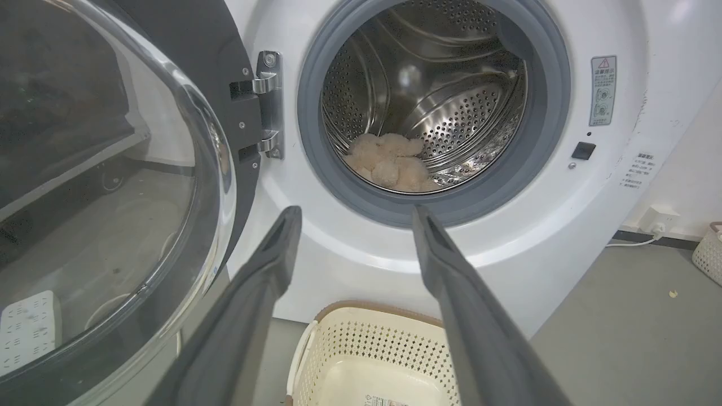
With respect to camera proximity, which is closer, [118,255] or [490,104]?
[118,255]

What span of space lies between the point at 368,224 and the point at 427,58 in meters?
0.436

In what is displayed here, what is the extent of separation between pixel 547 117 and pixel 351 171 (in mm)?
303

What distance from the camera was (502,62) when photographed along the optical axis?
634 millimetres

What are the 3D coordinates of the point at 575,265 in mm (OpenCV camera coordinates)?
(344, 110, 419)

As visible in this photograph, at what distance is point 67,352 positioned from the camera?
0.763 ft

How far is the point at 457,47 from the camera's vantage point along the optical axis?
622 mm

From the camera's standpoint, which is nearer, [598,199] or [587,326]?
[598,199]

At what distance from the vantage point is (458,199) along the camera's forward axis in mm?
444

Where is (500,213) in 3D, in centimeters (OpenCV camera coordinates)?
(21.8, 2.7, 41.2)

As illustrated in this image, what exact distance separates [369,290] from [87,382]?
15.06 inches

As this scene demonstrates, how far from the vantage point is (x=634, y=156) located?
1.056 feet

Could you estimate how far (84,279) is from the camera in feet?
0.792

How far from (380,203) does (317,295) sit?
0.227 meters

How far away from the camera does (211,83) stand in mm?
262

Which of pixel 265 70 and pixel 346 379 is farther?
pixel 346 379

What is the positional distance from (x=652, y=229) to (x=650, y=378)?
1.995 ft

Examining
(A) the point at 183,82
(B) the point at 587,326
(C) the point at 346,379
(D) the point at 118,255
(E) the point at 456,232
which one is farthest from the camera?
(B) the point at 587,326

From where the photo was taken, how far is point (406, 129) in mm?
710

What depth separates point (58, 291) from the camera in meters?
0.226

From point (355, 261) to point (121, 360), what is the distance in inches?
12.47

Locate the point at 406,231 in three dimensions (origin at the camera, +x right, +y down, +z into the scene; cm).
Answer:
(8.2, 5.9, 45.1)

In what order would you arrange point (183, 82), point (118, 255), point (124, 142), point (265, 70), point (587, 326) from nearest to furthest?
point (183, 82) < point (124, 142) < point (118, 255) < point (265, 70) < point (587, 326)
